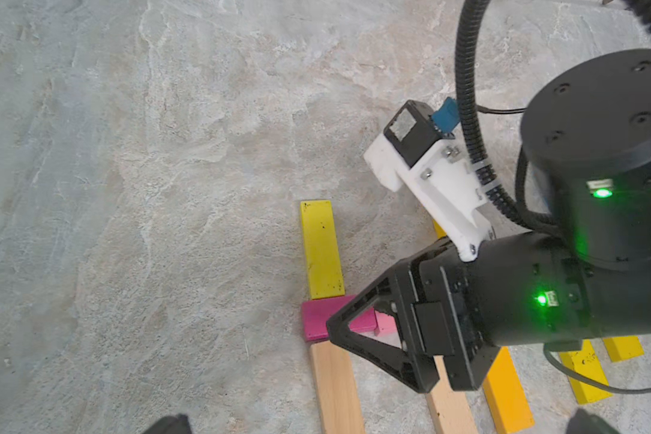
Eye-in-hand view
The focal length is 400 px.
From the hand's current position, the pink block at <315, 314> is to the left.
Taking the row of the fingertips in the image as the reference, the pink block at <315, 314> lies above it.
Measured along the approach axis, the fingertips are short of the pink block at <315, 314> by 19 centimetres.
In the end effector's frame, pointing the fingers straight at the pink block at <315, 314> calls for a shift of 5 centimetres to the left and 14 centimetres down.
